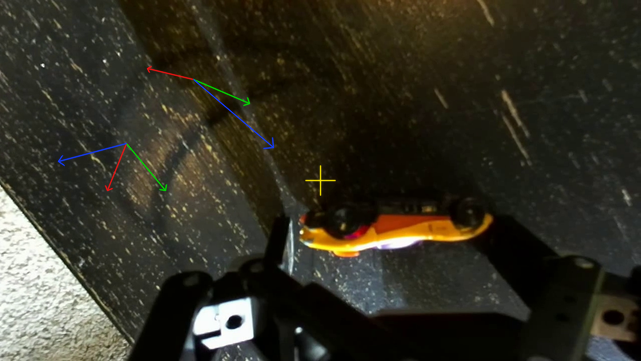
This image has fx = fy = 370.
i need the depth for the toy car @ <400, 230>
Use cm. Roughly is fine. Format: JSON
{"estimate_cm": 14}
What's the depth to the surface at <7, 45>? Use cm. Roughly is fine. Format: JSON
{"estimate_cm": 14}
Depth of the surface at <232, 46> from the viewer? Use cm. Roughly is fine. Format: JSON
{"estimate_cm": 15}
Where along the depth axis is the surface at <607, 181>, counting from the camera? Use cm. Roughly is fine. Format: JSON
{"estimate_cm": 16}
